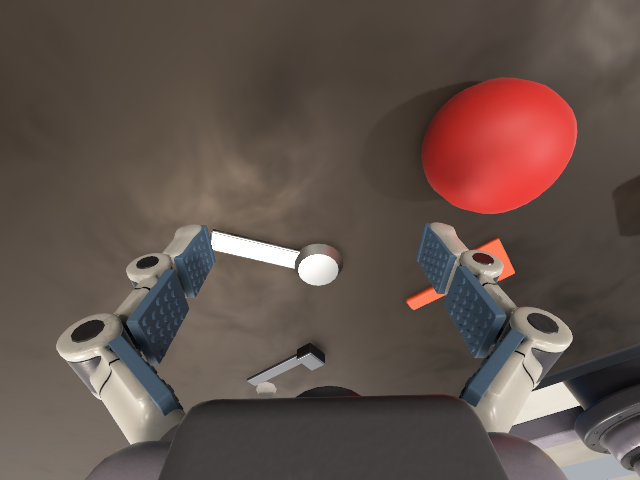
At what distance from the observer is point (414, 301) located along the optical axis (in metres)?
0.259

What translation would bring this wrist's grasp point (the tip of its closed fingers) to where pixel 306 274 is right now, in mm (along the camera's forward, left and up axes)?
(92, 10, -29)

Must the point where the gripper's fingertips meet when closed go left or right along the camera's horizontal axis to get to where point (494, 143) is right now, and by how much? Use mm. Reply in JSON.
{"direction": "right", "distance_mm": 90}

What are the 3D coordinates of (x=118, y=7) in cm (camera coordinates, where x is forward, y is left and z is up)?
(14.4, 10.7, 12.3)

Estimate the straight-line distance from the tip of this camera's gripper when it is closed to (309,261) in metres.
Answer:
0.086

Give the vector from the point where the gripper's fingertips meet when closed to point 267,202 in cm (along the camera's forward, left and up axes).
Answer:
(6.7, 3.8, 2.9)

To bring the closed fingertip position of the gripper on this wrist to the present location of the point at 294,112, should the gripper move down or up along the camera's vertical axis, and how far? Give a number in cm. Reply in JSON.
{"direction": "up", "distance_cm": 8.2}

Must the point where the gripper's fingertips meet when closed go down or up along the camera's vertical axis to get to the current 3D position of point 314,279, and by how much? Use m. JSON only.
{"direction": "down", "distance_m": 0.033}

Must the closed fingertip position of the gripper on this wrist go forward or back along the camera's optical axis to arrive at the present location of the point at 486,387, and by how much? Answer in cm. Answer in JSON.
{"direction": "back", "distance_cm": 7.4}

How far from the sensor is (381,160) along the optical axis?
19.2 cm

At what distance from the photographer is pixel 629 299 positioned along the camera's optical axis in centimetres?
27.3

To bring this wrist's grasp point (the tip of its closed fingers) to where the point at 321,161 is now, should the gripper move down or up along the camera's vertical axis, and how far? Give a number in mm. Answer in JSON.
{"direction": "up", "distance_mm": 56}

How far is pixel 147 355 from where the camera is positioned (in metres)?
0.091

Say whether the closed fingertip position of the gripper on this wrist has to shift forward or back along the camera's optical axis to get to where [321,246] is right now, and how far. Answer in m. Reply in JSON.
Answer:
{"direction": "forward", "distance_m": 0.084}

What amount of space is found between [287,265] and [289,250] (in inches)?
0.62

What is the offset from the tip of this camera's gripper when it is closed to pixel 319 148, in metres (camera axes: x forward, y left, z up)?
(0.046, -0.001, 0.064)

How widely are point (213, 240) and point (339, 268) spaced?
0.106 m

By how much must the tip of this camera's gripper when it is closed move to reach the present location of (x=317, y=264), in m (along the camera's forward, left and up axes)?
(0.086, 0.000, -0.019)

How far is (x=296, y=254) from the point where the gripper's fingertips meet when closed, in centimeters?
9.0

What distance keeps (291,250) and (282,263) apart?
0.015 metres
